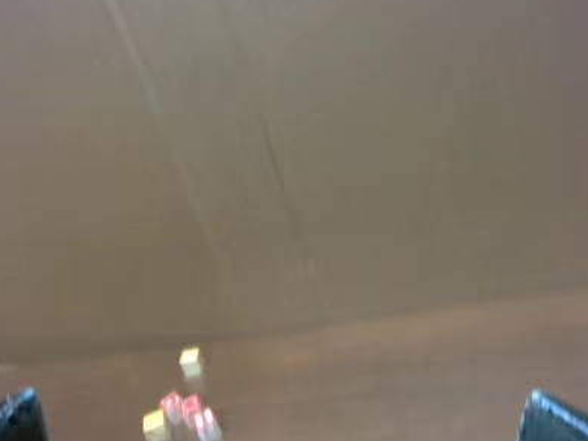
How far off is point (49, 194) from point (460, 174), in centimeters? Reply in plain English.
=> As the crow flies, point (460, 174) to point (49, 194) is 62.8 cm.
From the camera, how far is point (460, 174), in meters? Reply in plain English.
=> Point (460, 174) has a depth from the camera of 0.656 m.
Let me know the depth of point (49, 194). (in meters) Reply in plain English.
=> From where the picture was taken, point (49, 194) is about 0.780 m away.
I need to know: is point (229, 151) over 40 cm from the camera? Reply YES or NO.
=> YES
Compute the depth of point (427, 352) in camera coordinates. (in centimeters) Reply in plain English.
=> In this image, the depth of point (427, 352) is roughly 69.9 cm.
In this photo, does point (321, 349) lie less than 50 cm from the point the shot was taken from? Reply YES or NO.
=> NO
